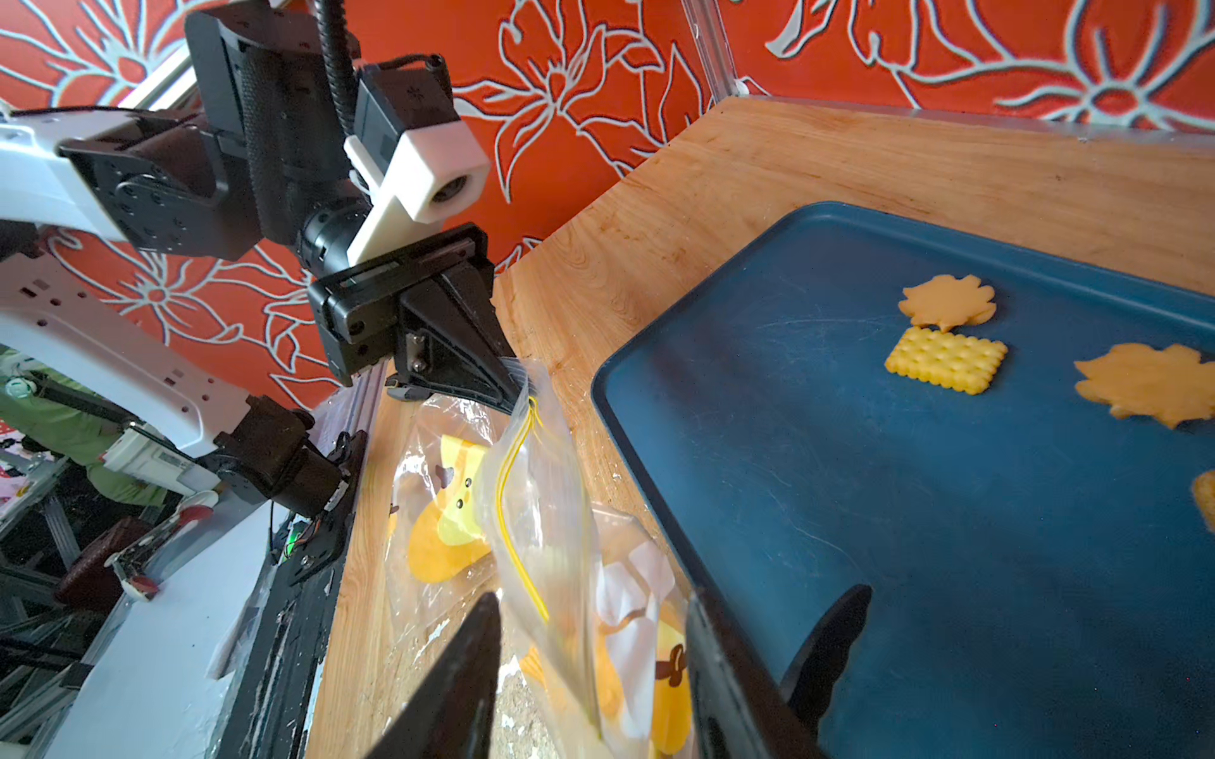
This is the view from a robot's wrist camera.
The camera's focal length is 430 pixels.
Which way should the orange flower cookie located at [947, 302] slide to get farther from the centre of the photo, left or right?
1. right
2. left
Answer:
1.
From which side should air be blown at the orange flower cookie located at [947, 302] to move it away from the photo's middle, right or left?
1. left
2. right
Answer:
1.
